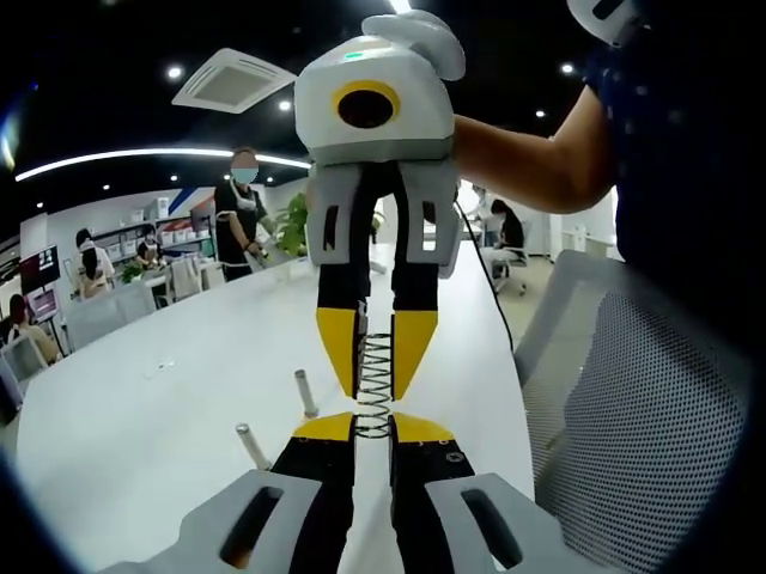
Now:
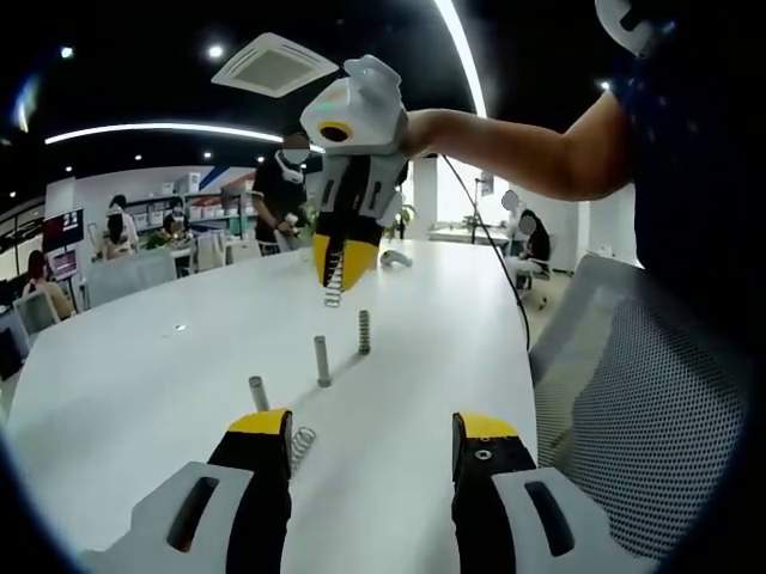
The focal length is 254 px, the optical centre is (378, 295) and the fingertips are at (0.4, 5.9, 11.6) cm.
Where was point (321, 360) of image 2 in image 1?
[304, 393]
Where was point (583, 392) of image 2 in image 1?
[573, 394]
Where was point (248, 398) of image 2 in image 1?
[240, 443]
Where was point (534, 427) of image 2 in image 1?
[526, 430]
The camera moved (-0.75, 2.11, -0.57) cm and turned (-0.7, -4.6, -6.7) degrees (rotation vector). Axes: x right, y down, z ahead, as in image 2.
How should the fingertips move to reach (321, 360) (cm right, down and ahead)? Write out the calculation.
Match in image 1: (304, 393)
Lens distortion: too large to triangulate
Estimated depth ≈ 25.4 cm
Right of the camera ≈ -5.9 cm
Down from the camera ≈ 6.8 cm
Offset = (right, down, depth) − fingertips = (-5.9, 6.8, 25.4) − (0.4, 5.9, 11.6) = (-6.3, 0.9, 13.8) cm
Would closing now pinch that exact spot? no
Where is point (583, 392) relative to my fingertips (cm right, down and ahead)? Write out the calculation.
Match in image 1: (573, 394)
Lens distortion: too large to triangulate
Estimated depth ≈ 18.3 cm
Right of the camera ≈ 21.2 cm
Down from the camera ≈ 10.0 cm
Offset = (right, down, depth) − fingertips = (21.2, 10.0, 18.3) − (0.4, 5.9, 11.6) = (20.8, 4.1, 6.7) cm
Would closing now pinch that exact spot? no
